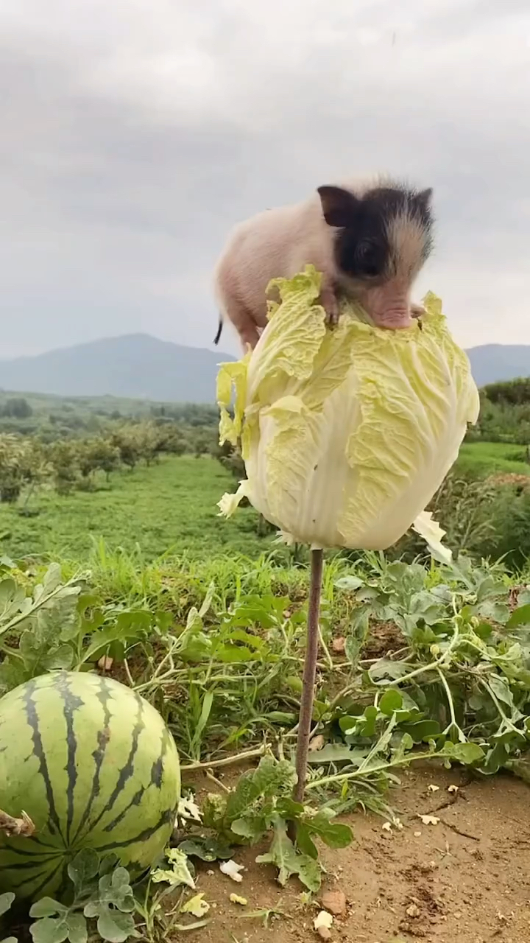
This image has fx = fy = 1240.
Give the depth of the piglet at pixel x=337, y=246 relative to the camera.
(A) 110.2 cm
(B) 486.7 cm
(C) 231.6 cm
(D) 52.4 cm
A
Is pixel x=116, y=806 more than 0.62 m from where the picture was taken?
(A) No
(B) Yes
B
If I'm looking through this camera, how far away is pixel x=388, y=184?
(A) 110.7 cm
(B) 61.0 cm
A
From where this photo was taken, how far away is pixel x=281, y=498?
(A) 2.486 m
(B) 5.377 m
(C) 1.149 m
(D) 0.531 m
C
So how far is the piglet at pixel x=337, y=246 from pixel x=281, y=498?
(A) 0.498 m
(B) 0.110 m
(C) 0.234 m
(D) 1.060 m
C
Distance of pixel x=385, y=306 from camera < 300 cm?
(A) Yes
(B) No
A
